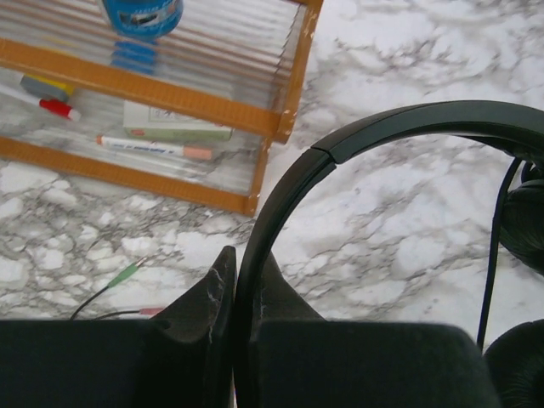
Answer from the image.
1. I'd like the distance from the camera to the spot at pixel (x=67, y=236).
39.2 cm
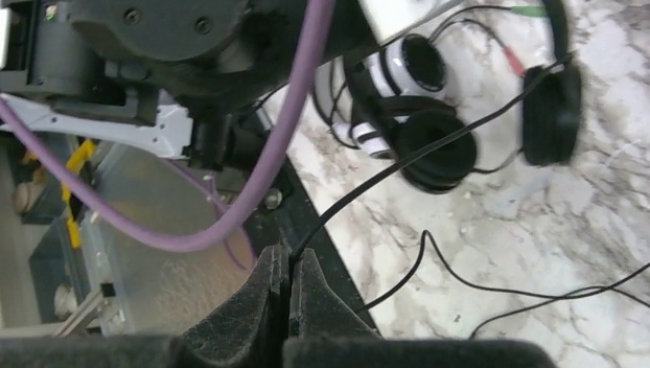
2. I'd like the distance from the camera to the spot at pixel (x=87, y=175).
99.0 cm
